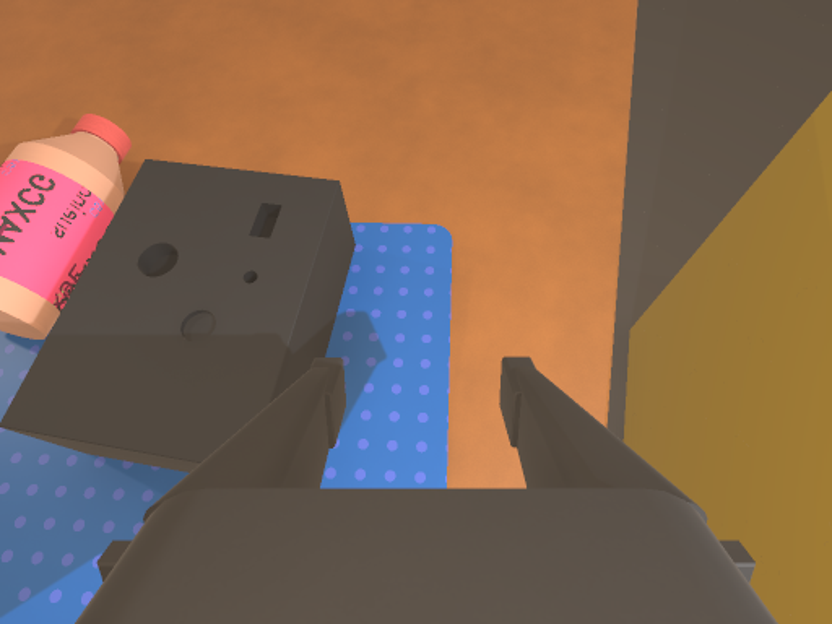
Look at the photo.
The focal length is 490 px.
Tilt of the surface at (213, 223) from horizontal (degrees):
0
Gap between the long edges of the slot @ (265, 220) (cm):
1
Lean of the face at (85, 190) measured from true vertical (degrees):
27
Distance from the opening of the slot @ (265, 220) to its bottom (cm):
1
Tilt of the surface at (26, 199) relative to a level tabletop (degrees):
26
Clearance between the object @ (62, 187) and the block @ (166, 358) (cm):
3
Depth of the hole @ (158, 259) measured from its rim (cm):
1
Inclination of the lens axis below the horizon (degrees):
63
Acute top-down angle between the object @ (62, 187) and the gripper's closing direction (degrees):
77
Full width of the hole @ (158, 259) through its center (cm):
2
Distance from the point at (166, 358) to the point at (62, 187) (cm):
13
